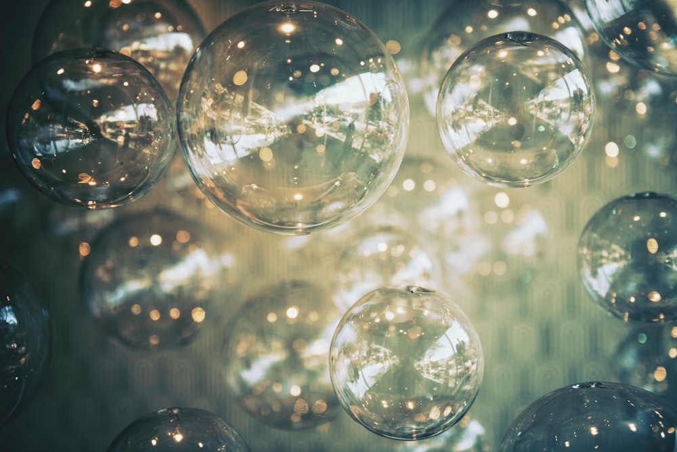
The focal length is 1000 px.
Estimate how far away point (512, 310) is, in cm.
77.6
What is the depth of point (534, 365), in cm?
77.8
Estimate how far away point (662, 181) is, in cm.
76.3
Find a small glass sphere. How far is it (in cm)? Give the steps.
Pixel: (91, 129)
Edges: (12, 99), (170, 157)
Span in pixels = √((170 − 12)² + (157 − 99)²) = 168 px
Physical span ≈ 10.0 cm
Distance from the camera = focal length × physical span ÷ span in pixels = 1000 × 10.0 ÷ 168 = 59.5 cm
